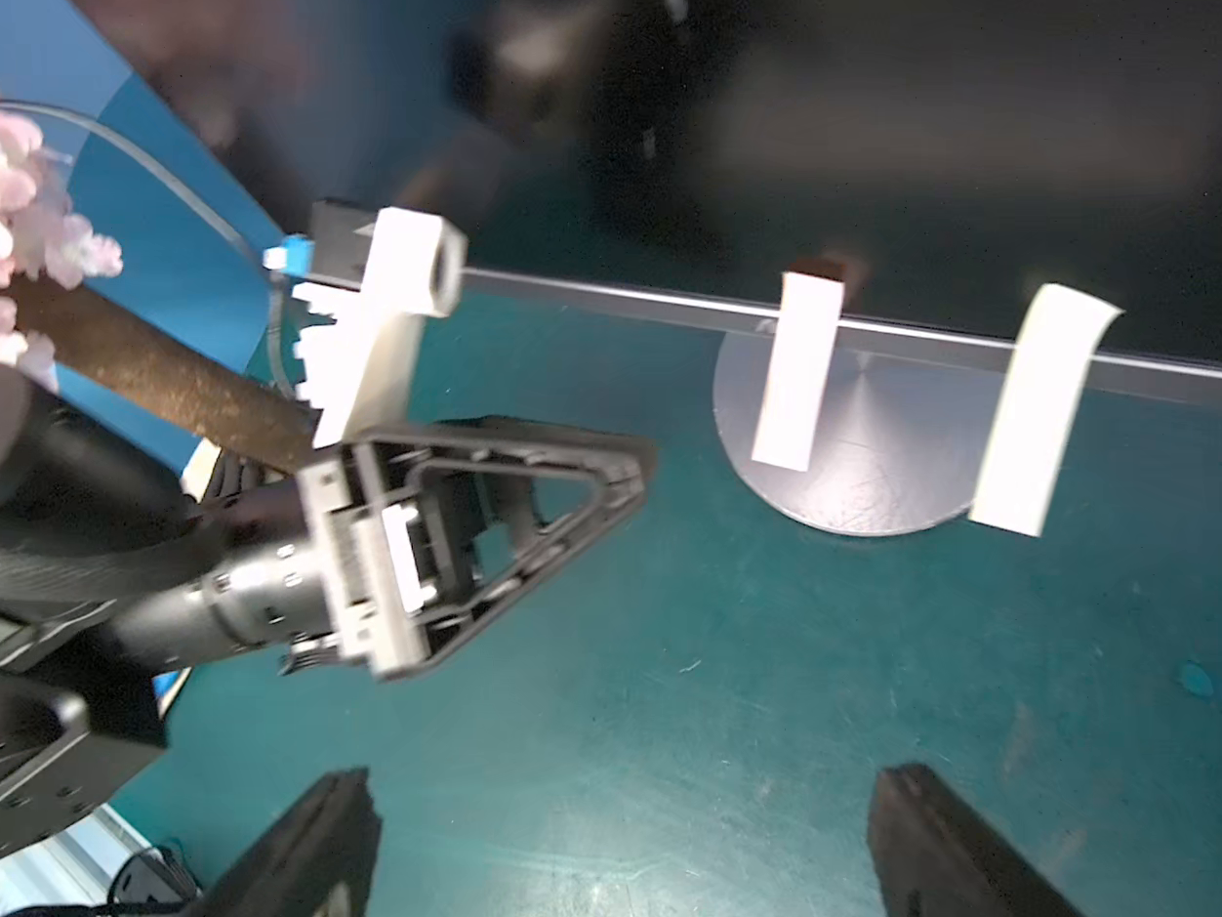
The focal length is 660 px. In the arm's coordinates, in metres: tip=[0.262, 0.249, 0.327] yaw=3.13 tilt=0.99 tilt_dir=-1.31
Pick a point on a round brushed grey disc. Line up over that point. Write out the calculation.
Round brushed grey disc: at (905, 418)
Where the gripper would land: (834, 813)
Gap right in the picture ~ 0.075 m
Gap up in the picture ~ 0.206 m
Picture right, in the arm's axes = (cos(yaw), sin(yaw)) = (cos(3.13), sin(3.13)) = (-1.000, 0.012)
Picture up, in the arm's axes = (-sin(yaw), cos(yaw)) = (-0.012, -1.000)
Move = gap right * picture right + gap up * picture up = 0.075 * (-1.000, 0.012) + 0.206 * (-0.012, -1.000) = (-0.077, -0.205) m
New position = tip + move = (0.262, 0.249) + (-0.077, -0.205) = (0.185, 0.044) m
Length of the move = sqrt((-0.077)**2 + (-0.205)**2) = 0.219 m
Lined up before the move (within 0.02 m)? 0.219 >= 0.02, so no
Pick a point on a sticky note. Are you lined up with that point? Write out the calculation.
Sticky note: at (1068, 316)
Where the gripper would land: (834, 813)
Gap right in the picture ~ 0.108 m
Gap up in the picture ~ 0.124 m
Picture right, in the arm's axes = (cos(yaw), sin(yaw)) = (cos(3.13), sin(3.13)) = (-1.000, 0.012)
Picture up, in the arm's axes = (-sin(yaw), cos(yaw)) = (-0.012, -1.000)
Move = gap right * picture right + gap up * picture up = 0.108 * (-1.000, 0.012) + 0.124 * (-0.012, -1.000) = (-0.109, -0.123) m
New position = tip + move = (0.262, 0.249) + (-0.109, -0.123) = (0.153, 0.126) m
Length of the move = sqrt((-0.109)**2 + (-0.123)**2) = 0.164 m
Lined up (within 0.02 m)? 0.164 >= 0.02, so no
